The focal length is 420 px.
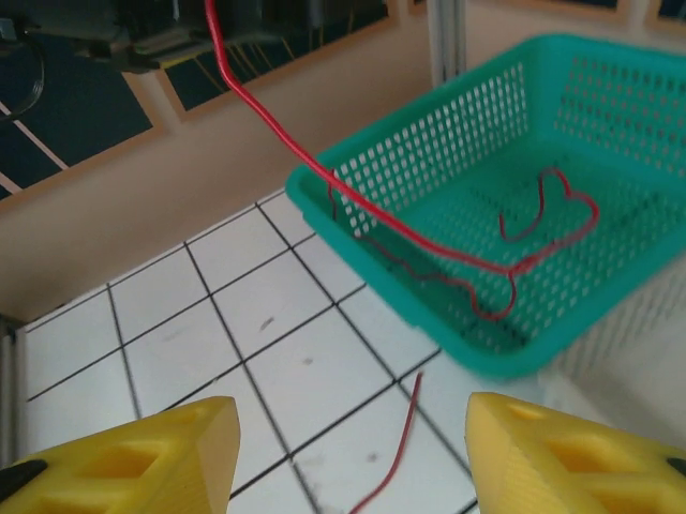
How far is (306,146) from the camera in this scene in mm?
624

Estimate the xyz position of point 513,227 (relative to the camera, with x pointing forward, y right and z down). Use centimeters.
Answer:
(41.7, 16.9, -3.4)

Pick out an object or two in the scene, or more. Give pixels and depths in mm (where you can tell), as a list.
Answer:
- teal basket [632, 96]: 402 mm
- red cable [277, 129]

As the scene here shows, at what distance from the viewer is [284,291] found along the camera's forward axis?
0.430m

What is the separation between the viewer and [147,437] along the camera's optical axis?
0.236 ft

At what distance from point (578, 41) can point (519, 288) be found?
26.8 centimetres

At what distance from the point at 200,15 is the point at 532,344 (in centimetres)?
21.1

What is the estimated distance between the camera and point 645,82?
39.0 cm

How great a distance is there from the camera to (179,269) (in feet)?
1.602

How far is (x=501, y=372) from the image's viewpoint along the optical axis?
21.9 cm

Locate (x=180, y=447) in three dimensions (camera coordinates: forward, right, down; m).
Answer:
(0.068, -0.026, 0.030)

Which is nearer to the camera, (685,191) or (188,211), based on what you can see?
(685,191)

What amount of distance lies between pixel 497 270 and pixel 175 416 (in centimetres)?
35.0

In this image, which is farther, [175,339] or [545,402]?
[175,339]

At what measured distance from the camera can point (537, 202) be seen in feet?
1.414

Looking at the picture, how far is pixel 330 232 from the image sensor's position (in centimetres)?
31.8

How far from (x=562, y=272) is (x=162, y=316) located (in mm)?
393

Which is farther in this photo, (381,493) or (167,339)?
(167,339)
